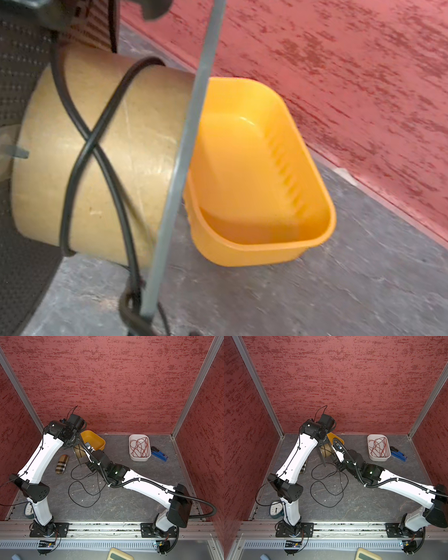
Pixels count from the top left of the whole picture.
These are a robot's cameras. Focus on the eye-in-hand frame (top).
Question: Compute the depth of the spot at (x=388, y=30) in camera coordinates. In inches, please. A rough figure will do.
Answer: 19in

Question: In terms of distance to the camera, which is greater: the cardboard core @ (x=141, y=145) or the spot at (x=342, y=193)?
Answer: the spot at (x=342, y=193)

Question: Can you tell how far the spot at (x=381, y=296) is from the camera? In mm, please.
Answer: 490mm

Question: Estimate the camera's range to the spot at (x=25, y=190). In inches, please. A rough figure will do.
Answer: 5in

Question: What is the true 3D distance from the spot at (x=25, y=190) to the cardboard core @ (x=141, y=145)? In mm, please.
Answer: 48mm

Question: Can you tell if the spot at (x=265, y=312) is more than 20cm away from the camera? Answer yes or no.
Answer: yes

